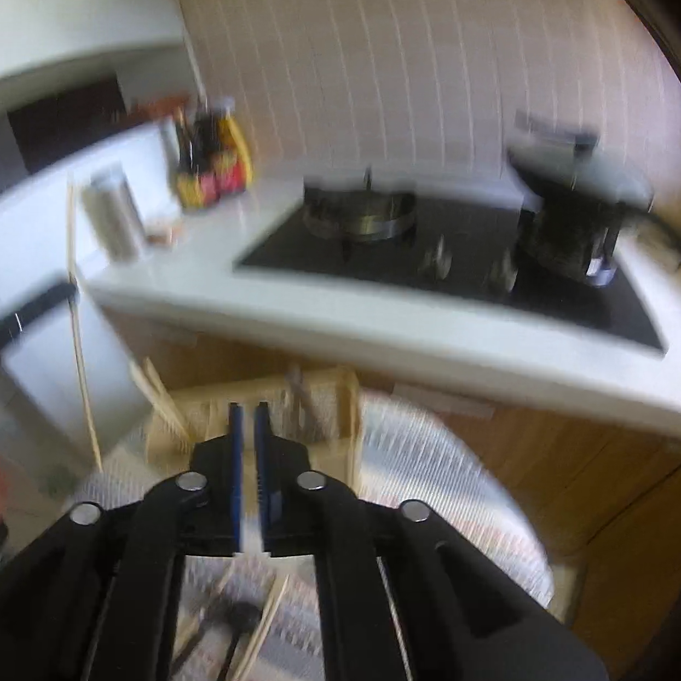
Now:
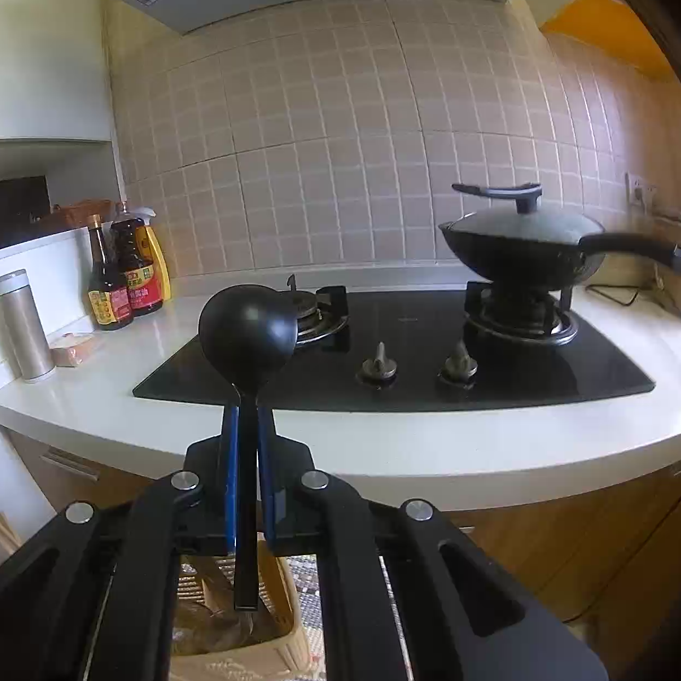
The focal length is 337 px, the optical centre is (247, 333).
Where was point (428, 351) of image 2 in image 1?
[479, 259]
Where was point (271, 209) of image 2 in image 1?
[348, 108]
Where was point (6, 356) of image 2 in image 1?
[104, 243]
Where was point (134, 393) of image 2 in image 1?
[227, 271]
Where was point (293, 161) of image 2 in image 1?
[369, 66]
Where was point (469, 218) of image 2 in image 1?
[531, 148]
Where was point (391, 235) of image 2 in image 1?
[460, 146]
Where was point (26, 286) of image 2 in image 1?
[123, 181]
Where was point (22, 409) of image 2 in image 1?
[121, 290]
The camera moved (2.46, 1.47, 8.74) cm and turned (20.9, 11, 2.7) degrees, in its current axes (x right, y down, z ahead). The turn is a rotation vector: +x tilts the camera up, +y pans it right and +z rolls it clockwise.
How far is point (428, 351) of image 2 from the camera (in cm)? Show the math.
In image 1: (479, 259)
Lens distortion: too large to triangulate
Depth by eye ≈ 39.7 cm
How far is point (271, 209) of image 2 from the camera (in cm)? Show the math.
In image 1: (348, 108)
Lens distortion: too large to triangulate
Depth by eye ≈ 76.6 cm
